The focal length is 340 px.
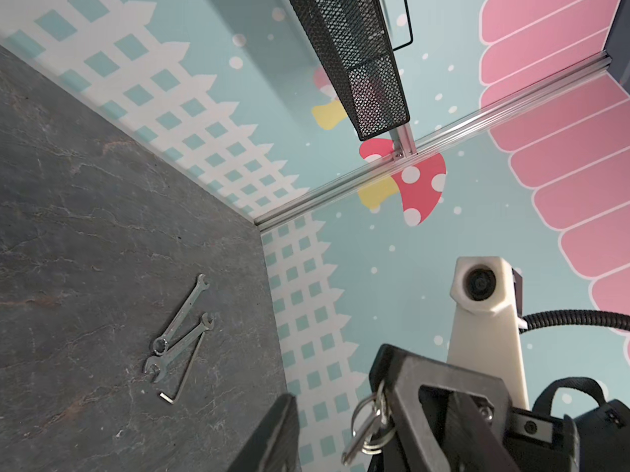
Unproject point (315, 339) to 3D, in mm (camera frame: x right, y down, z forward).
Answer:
(8, 219, 789)

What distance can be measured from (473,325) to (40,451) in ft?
1.215

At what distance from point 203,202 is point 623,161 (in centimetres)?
87.9

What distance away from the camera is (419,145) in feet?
2.671

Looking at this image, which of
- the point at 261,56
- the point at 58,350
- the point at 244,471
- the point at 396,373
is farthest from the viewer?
the point at 261,56

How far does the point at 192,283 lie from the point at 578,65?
0.950 metres

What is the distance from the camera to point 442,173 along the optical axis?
0.787 m

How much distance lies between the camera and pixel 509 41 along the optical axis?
0.629 metres

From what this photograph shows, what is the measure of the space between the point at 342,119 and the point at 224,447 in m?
0.578

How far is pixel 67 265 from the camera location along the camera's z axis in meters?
0.415

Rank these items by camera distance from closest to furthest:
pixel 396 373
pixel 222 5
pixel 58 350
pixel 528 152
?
pixel 396 373, pixel 58 350, pixel 222 5, pixel 528 152

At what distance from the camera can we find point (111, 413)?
397 mm

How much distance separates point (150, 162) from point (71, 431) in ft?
1.233

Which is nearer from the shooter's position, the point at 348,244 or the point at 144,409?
the point at 144,409

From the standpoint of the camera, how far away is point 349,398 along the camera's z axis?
71.4 centimetres

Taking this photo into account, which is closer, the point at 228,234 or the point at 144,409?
the point at 144,409

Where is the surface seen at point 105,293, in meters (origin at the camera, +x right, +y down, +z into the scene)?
(-0.238, 0.061, 0.441)

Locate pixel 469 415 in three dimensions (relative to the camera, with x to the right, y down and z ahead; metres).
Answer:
(0.037, 0.040, 0.078)

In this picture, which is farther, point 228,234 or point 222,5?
point 228,234

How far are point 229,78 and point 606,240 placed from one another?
0.766 m

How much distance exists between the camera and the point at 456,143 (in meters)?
0.798

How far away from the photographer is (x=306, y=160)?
2.601ft

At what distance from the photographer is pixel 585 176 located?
64.0 centimetres
